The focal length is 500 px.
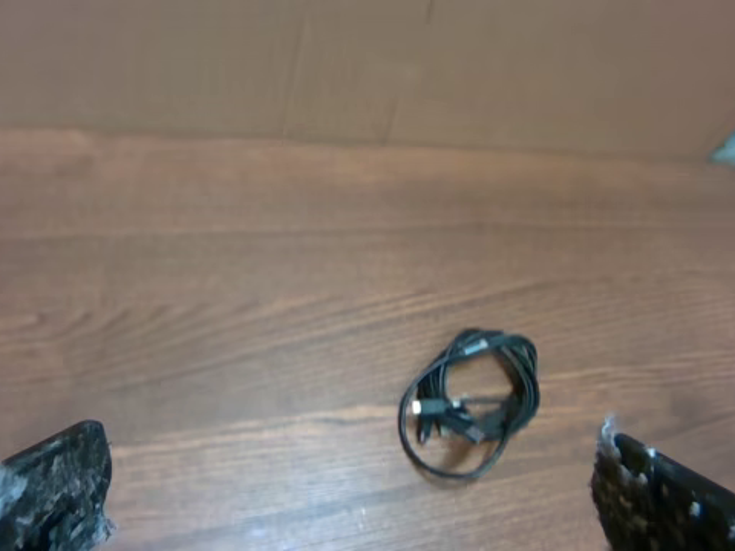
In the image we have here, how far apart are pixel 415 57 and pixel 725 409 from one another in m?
0.538

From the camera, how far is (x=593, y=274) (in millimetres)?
639

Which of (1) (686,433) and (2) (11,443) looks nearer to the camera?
(2) (11,443)

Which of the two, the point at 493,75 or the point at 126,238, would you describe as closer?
the point at 126,238

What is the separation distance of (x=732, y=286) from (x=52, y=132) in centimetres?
89.8

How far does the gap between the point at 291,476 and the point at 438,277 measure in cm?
27.3

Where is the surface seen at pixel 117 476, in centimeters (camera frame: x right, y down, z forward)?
(-17.8, 14.3, 34.7)

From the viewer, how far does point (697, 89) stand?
798 millimetres

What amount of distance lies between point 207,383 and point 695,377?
533 millimetres

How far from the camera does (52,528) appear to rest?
0.080 metres

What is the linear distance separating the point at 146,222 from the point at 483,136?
0.494m

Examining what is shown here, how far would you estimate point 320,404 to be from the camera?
0.424 meters

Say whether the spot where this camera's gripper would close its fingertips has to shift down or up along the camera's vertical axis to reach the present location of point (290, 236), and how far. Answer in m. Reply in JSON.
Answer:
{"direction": "up", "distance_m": 0.076}

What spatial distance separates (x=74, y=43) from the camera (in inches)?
19.25

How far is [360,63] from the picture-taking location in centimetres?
59.7

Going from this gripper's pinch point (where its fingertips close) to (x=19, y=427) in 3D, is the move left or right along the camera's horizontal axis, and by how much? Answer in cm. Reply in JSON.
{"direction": "left", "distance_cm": 24.8}

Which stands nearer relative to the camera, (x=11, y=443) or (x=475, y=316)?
(x=11, y=443)

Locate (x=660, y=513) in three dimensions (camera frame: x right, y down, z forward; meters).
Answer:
(0.045, 0.036, 0.076)

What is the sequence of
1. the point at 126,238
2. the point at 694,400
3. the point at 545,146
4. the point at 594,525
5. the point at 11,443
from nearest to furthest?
the point at 11,443 → the point at 594,525 → the point at 126,238 → the point at 694,400 → the point at 545,146

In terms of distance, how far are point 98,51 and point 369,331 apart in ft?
1.304

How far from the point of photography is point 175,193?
53.2 cm

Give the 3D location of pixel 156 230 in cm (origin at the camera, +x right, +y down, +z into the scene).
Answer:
(-21.2, -4.5, 49.5)

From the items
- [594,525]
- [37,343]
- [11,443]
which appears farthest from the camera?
[594,525]

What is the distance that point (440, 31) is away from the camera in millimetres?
595

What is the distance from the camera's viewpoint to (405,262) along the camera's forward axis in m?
0.560

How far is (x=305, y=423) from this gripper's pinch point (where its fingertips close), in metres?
0.331

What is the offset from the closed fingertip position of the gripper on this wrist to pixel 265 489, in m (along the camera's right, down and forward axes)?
(-0.074, 0.126, 0.274)
